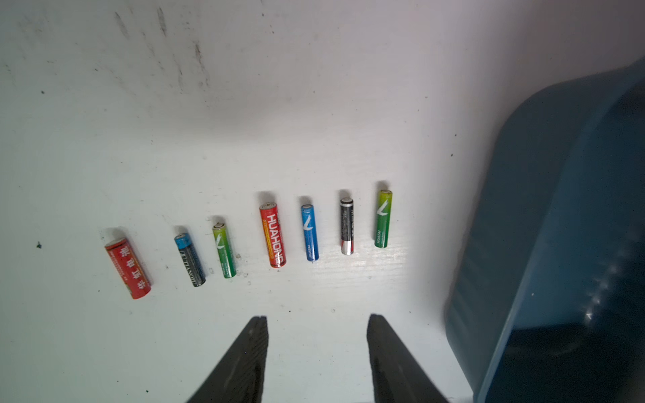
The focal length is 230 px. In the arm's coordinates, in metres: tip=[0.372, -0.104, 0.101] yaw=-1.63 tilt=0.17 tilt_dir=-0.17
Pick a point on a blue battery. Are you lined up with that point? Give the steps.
Blue battery: pixel (307, 209)
Spot straight below the gripper: (318, 233)
Offset right in the picture ~ -0.007 m
Offset up in the picture ~ 0.021 m
Picture right, in the arm's axes = (cos(yaw), sin(yaw)) = (cos(-1.63), sin(-1.63)) = (-0.059, -0.998)
Picture up, in the arm's axes = (-sin(yaw), cos(yaw)) = (0.998, -0.059)
Move = offset right * picture right + offset up * picture up = -0.007 * (-0.059, -0.998) + 0.021 * (0.998, -0.059) = (0.021, 0.006) m
New position = tip + move = (0.372, -0.104) + (0.021, 0.006) = (0.393, -0.098) m
Length of the move = sqrt(0.021**2 + 0.006**2) = 0.022 m
Lined up (within 0.02 m)? 0.022 >= 0.02, so no
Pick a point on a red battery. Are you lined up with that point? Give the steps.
Red battery: pixel (119, 249)
Spot straight below the gripper: (318, 233)
Offset right in the picture ~ -0.155 m
Offset up in the picture ~ -0.010 m
Picture right, in the arm's axes = (cos(yaw), sin(yaw)) = (cos(-1.63), sin(-1.63)) = (-0.059, -0.998)
Picture up, in the arm's axes = (-sin(yaw), cos(yaw)) = (0.998, -0.059)
Move = offset right * picture right + offset up * picture up = -0.155 * (-0.059, -0.998) + (-0.010) * (0.998, -0.059) = (-0.001, 0.155) m
New position = tip + move = (0.372, -0.104) + (-0.001, 0.155) = (0.371, 0.051) m
Length of the move = sqrt((-0.001)**2 + 0.155**2) = 0.155 m
Lined up (within 0.02 m)? 0.155 >= 0.02, so no
